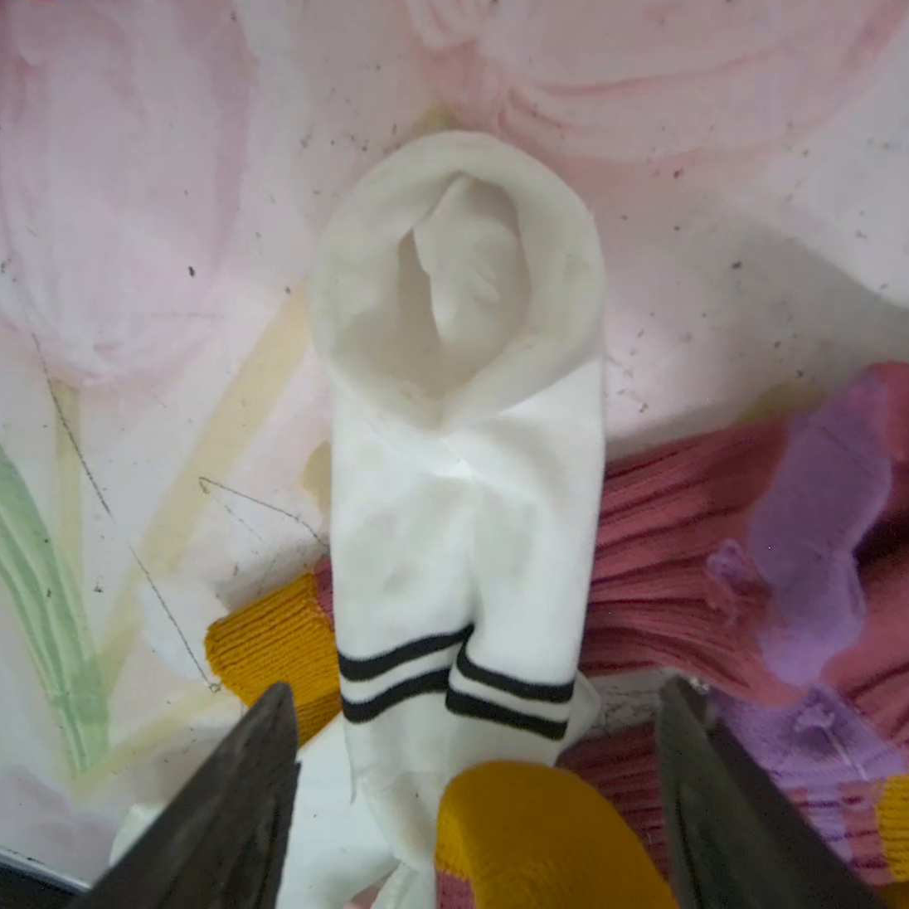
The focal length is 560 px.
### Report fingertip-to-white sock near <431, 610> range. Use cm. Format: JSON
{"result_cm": 4.4}

